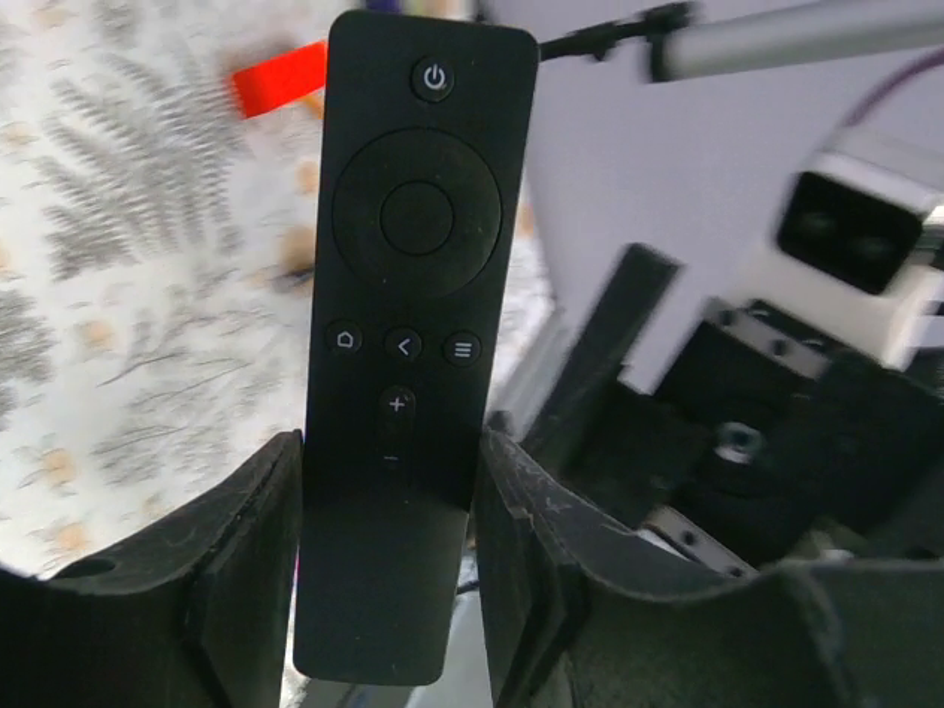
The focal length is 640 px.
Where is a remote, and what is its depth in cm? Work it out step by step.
Location: (414, 269)
Opposite edges: (311, 341), (492, 361)
Span in pixels = sqrt((492 - 311)**2 + (361 - 341)**2) = 182 px
True span ~ 3.8 cm
Distance = focal length * true span / span in pixels = 640 * 3.8 / 182 = 13.4 cm
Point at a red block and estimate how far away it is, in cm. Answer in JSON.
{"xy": [277, 79], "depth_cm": 36.4}
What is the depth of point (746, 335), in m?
0.226
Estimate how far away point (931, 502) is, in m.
0.181
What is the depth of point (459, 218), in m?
0.124
